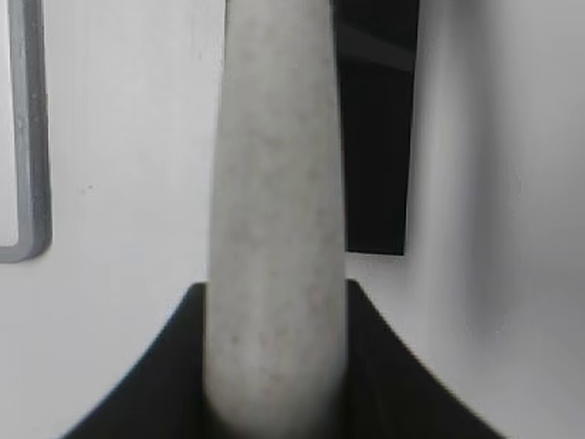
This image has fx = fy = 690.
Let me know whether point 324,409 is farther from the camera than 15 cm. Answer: no
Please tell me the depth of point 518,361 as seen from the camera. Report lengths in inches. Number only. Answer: 11.7
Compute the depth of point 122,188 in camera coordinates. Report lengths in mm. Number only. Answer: 304
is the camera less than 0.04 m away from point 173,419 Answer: no
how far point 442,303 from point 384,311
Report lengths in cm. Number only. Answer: 2.5
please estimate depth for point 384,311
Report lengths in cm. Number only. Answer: 30.0
